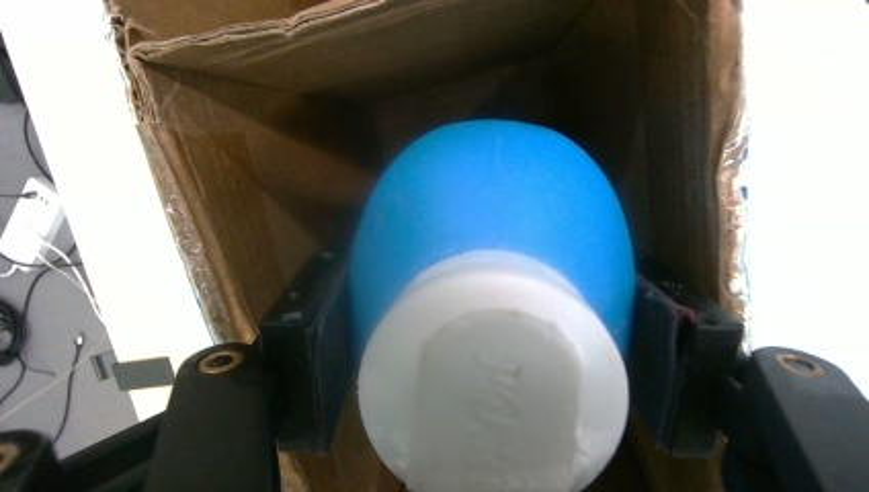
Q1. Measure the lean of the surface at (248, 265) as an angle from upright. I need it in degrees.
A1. 5

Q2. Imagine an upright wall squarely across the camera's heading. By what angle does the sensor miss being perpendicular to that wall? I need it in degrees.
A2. 17

